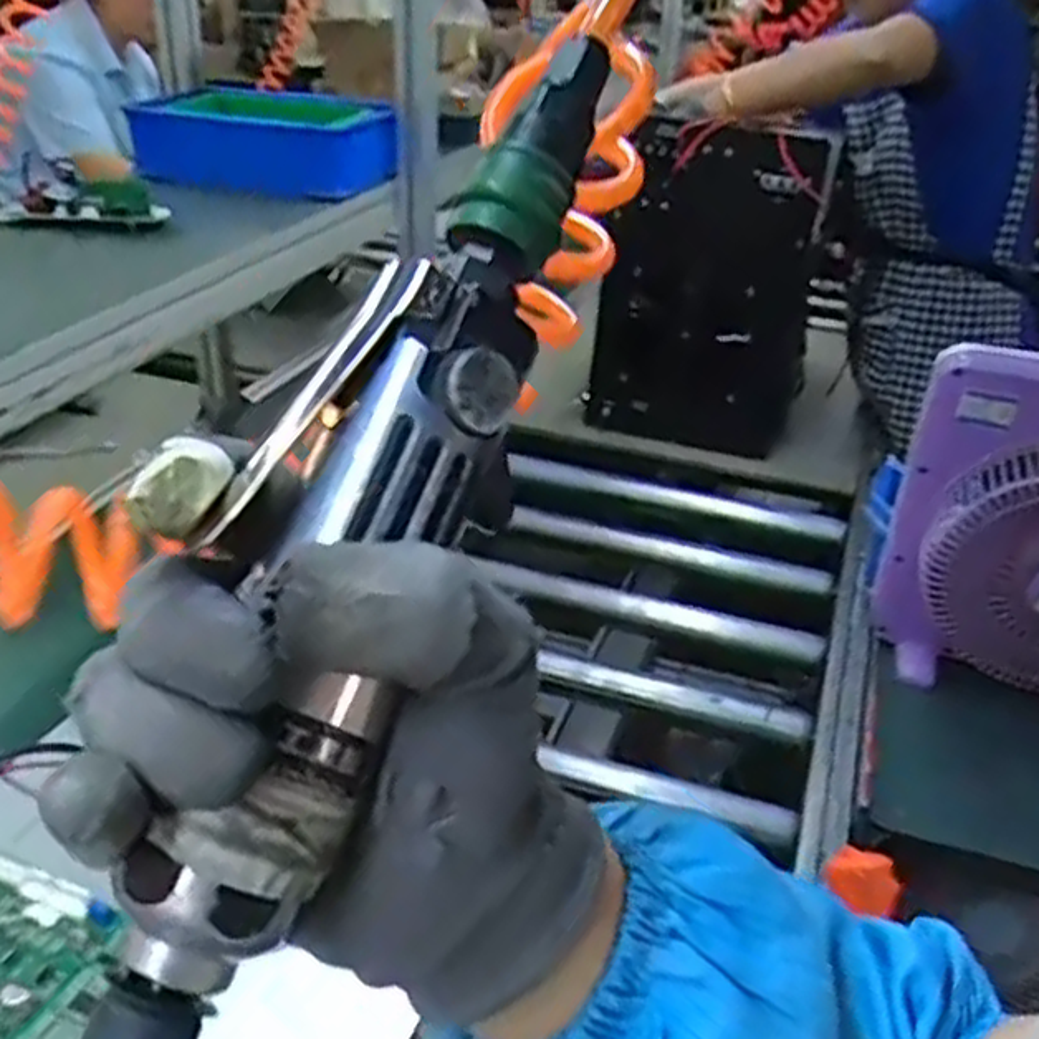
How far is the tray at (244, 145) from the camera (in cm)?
127.8
